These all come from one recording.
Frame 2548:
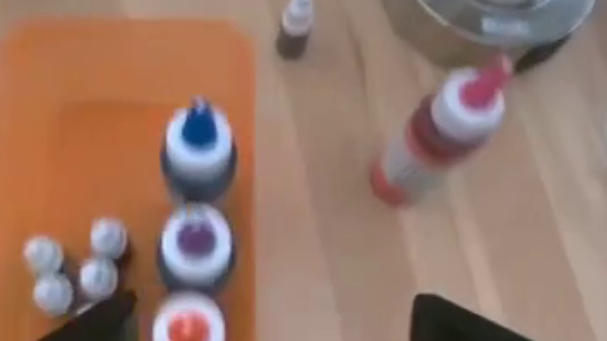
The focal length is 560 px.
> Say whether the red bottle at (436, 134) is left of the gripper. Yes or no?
No.
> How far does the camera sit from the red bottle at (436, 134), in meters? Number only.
0.257
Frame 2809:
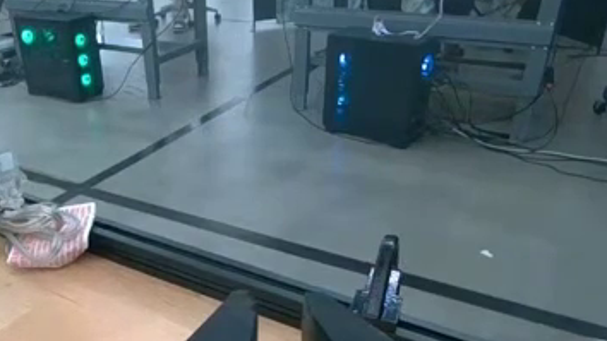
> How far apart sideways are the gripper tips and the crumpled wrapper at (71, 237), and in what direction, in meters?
left by 0.122
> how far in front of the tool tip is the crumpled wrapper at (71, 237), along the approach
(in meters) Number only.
0.274
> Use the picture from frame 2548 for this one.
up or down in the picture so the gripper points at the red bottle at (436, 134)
up
